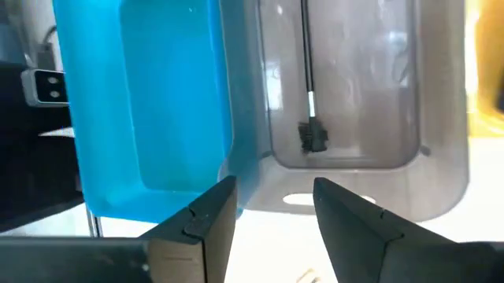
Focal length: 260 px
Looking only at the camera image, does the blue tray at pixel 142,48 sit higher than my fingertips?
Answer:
Yes.
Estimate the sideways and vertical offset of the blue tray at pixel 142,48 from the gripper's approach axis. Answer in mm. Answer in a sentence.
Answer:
Go 140 millimetres left and 55 millimetres up.
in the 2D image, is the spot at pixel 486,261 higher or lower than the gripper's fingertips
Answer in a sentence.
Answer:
The spot at pixel 486,261 is lower in the 2D image.
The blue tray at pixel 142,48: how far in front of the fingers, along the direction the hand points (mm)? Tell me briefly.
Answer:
225 millimetres or so.
